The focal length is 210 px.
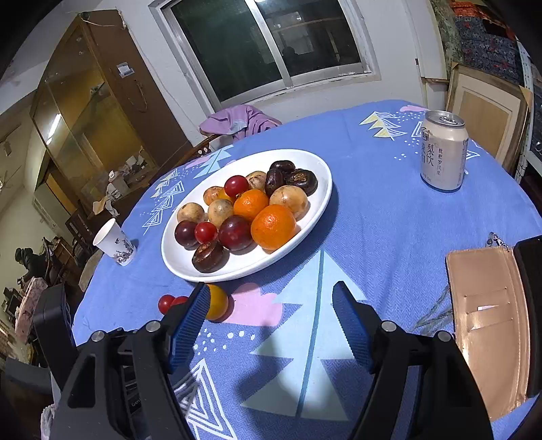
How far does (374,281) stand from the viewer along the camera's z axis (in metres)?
0.167

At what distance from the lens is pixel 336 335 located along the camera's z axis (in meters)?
0.148

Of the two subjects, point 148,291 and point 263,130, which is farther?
point 263,130

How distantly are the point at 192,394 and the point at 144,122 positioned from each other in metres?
1.330

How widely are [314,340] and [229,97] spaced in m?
1.548

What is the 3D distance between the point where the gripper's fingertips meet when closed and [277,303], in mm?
67

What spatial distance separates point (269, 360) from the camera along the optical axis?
0.153 meters

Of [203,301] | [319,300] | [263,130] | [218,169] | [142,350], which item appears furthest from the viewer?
[263,130]

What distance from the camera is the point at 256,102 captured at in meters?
1.164

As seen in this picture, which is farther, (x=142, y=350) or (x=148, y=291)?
(x=148, y=291)

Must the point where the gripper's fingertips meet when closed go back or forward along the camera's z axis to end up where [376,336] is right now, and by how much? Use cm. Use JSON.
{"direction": "back", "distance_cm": 6.0}

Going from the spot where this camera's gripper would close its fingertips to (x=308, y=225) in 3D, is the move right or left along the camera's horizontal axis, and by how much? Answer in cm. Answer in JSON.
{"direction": "right", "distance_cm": 3.2}

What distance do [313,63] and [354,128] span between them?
1.052 m

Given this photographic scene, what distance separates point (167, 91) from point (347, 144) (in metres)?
1.377

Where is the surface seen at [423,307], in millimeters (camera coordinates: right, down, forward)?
(124, 63, 130)

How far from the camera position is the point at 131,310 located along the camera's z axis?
0.254 meters

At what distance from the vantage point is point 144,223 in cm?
45.0

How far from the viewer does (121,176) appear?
106.8 cm

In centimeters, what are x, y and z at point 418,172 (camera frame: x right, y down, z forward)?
(20.4, -8.3, 23.2)

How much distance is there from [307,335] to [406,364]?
0.115 meters

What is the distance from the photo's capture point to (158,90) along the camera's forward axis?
3.365 feet

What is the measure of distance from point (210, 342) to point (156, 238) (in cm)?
26.7

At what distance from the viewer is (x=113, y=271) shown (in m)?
0.353

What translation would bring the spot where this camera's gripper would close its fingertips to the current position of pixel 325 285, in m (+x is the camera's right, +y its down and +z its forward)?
(0.047, 0.014, 0.055)

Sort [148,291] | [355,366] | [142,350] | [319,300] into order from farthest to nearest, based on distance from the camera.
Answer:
[148,291]
[319,300]
[355,366]
[142,350]

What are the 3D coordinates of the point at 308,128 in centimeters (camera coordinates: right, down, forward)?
(8.3, -23.6, 43.6)

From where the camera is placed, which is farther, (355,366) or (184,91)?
(184,91)
